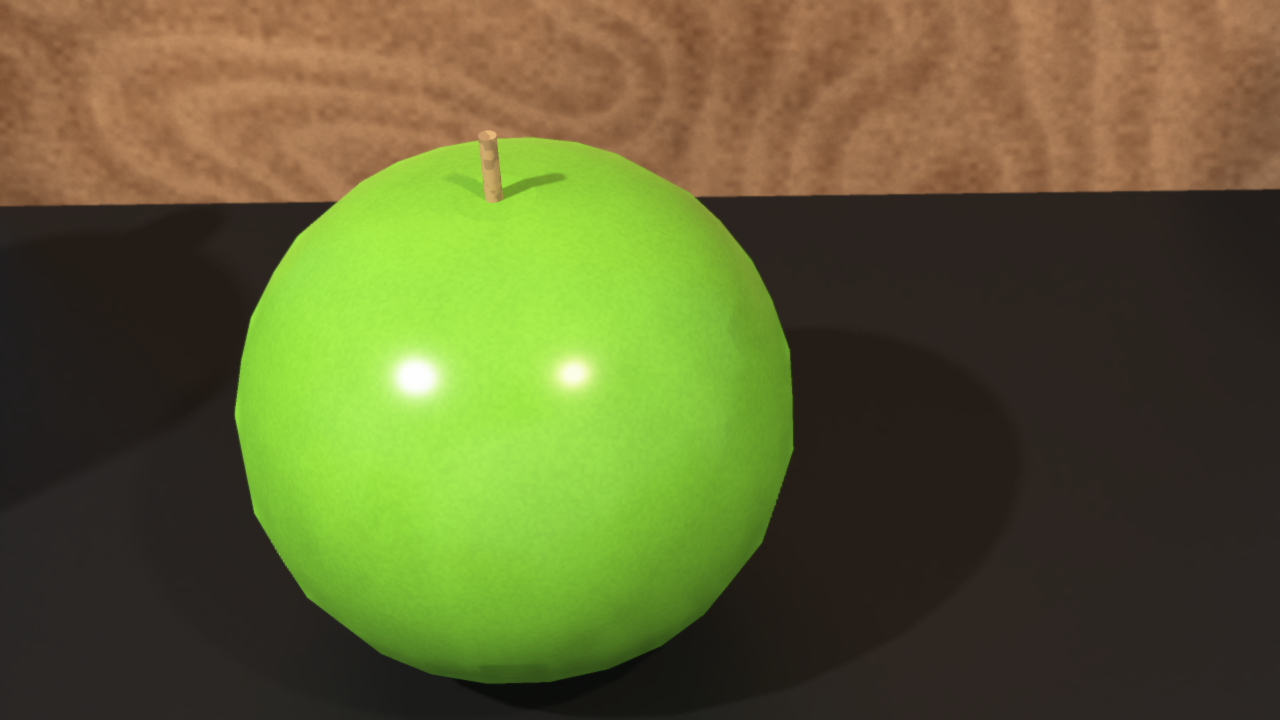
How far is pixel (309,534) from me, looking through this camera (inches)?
From the lens, pixel (309,534) is about 13.2 in away.
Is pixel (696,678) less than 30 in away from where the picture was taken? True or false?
True.
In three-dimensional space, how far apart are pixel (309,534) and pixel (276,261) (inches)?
Taking depth into account, pixel (309,534) and pixel (276,261) are 5.2 in apart.
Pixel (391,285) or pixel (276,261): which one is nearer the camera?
For pixel (391,285) versus pixel (276,261), closer to the camera is pixel (391,285).
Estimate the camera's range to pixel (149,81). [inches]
In camera coordinates, pixel (149,81) has a depth of 18.1 in.
